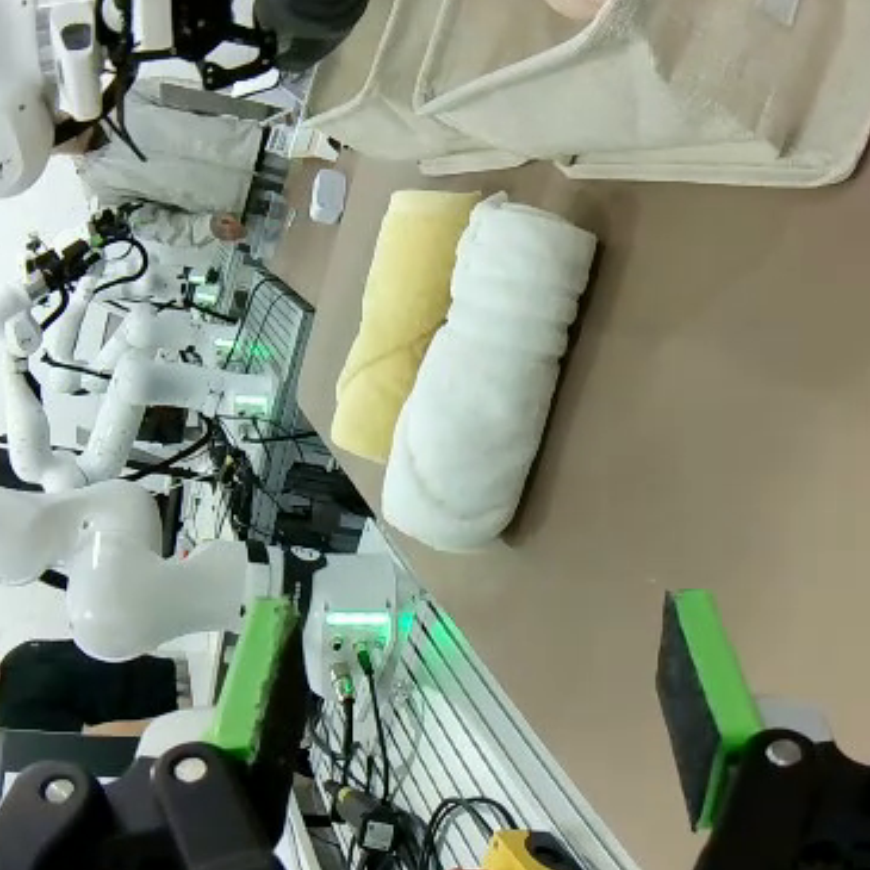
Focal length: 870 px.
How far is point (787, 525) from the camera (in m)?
0.34
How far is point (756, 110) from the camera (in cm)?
31.7
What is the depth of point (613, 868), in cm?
58.6
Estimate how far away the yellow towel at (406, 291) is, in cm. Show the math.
Real span ≈ 20.8 cm
Edges: (359, 453), (436, 193)
Span in pixels = √((436 − 359)² + (453 − 193)²) = 271 px
Depth = focal length × real span ÷ span in pixels = 870 × 20.8 ÷ 271 = 66.8 cm
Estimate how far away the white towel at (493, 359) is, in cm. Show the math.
Real span ≈ 20.4 cm
Edges: (430, 543), (545, 212)
Span in pixels = √((545 − 430)² + (543 − 212)²) = 350 px
Depth = focal length × real span ÷ span in pixels = 870 × 20.4 ÷ 350 = 50.7 cm
